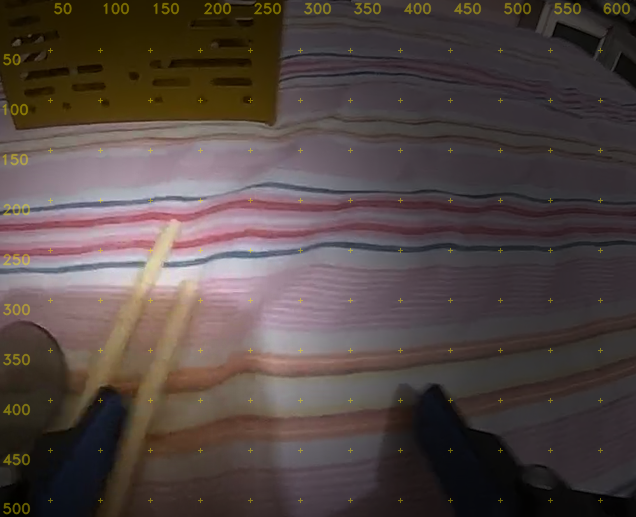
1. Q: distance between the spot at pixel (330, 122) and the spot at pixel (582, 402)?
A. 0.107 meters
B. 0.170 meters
B
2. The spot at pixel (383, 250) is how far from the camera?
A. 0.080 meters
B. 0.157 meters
B
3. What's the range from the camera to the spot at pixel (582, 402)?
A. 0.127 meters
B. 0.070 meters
A
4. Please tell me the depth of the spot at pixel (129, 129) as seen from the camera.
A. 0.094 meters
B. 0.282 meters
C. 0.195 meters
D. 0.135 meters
C
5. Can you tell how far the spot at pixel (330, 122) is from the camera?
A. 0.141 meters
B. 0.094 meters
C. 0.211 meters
C
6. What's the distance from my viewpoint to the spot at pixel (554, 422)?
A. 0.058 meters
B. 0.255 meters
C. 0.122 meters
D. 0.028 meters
C
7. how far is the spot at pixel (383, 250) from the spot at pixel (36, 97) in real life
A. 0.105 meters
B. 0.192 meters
B
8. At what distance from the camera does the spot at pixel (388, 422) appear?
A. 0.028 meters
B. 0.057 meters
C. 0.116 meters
C
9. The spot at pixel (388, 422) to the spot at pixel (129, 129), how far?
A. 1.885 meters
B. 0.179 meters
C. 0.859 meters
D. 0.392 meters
B
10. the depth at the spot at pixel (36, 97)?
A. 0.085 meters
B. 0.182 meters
B
